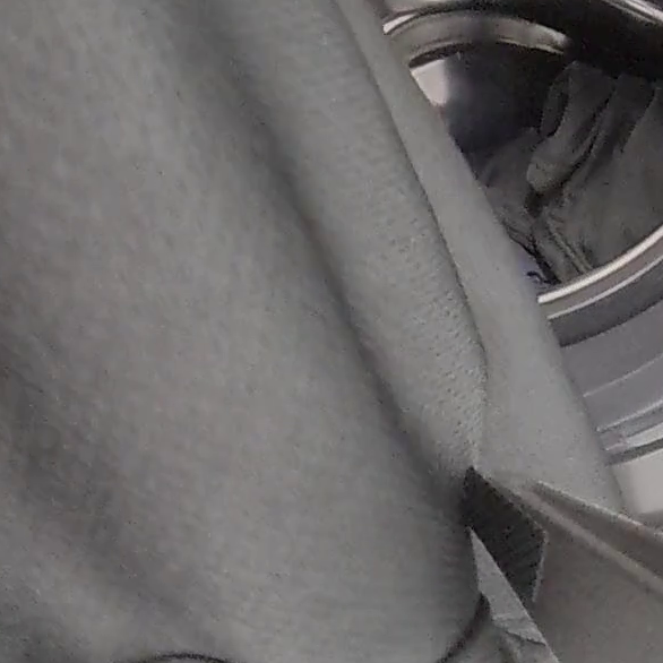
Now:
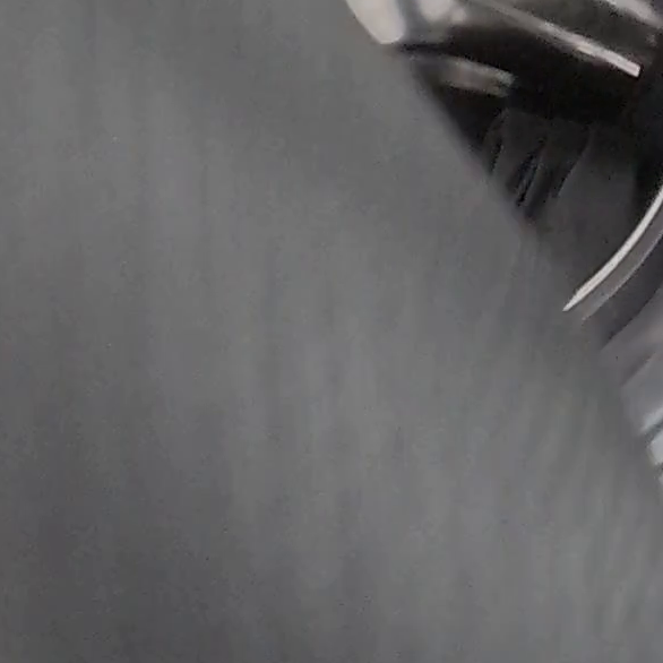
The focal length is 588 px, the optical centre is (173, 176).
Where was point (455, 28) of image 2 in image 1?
out of view
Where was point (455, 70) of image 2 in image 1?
[507, 28]
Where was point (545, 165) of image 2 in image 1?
[613, 118]
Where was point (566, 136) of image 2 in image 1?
[633, 90]
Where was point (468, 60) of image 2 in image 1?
[521, 19]
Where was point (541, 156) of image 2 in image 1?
[608, 109]
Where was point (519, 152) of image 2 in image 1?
[587, 105]
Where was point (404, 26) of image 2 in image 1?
out of view
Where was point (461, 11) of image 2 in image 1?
out of view
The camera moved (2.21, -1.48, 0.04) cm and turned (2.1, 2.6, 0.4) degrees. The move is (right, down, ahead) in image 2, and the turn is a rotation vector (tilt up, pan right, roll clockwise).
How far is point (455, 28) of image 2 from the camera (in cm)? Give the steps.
Match in image 1: out of view, so can't triangulate
Depth by eye ≈ 36.8 cm
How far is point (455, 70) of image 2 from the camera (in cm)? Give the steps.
Match in image 1: (507, 28)
Lens distortion: too large to triangulate
Depth by eye ≈ 37.2 cm
